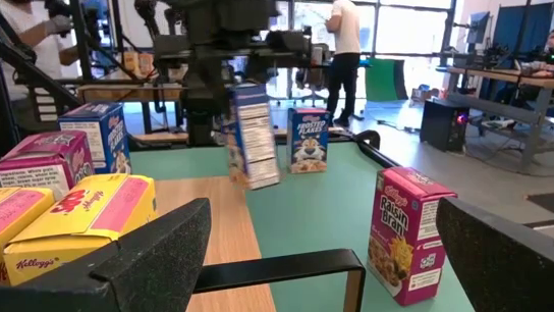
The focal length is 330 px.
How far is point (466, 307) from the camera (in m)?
0.332
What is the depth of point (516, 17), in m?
4.213
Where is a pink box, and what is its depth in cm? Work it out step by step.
Position in the image: (407, 239)
Edges: (395, 300), (419, 172)
Size in pixels = sqrt((419 - 395)^2 + (300 - 172)^2) = 130 px
True size: about 13.3 cm
Depth = focal length * true size / size in pixels = 330 * 13.3 / 130 = 33.8 cm
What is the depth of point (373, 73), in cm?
516.0
